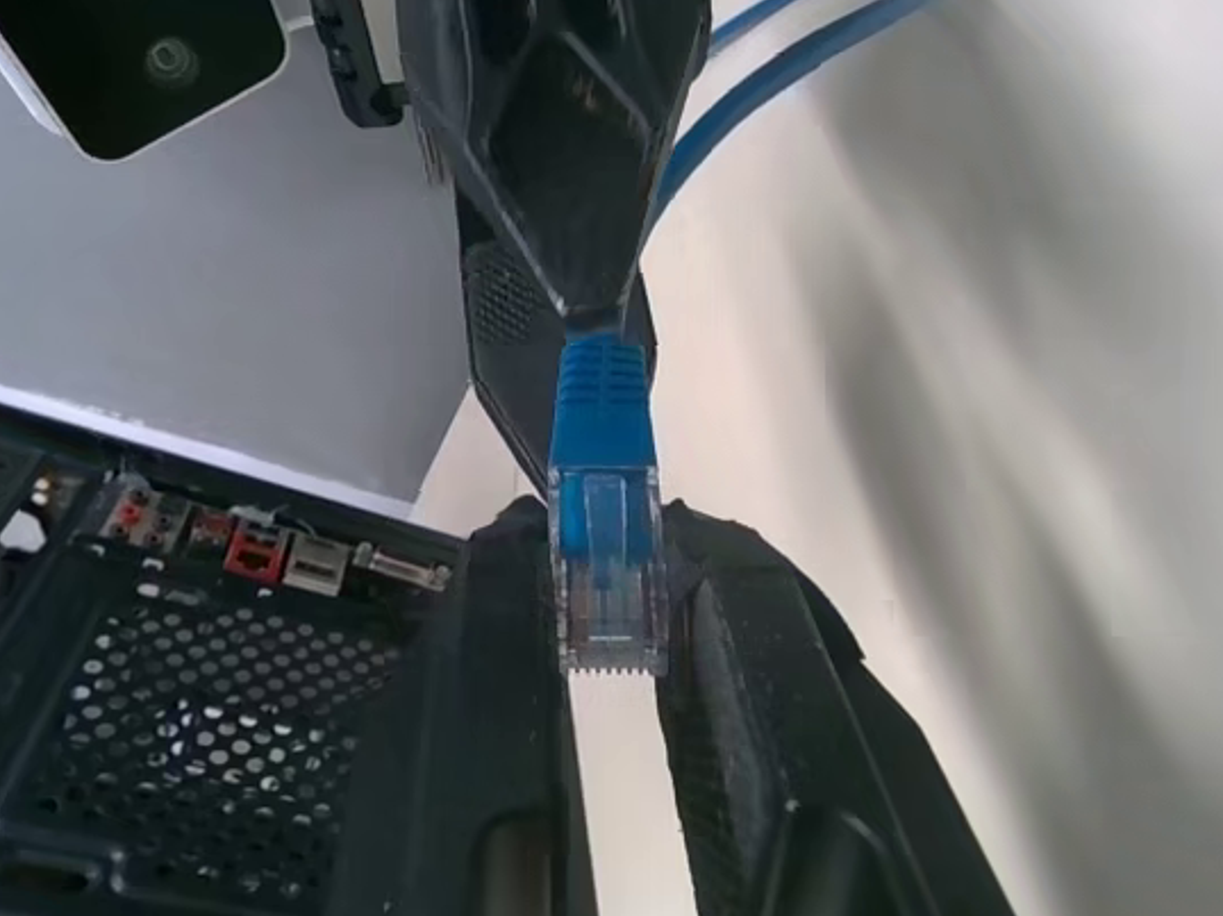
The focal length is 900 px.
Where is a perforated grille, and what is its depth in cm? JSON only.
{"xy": [198, 755], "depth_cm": 27.1}
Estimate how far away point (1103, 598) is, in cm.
12.7
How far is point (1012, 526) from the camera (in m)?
0.15
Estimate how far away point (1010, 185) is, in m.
0.17
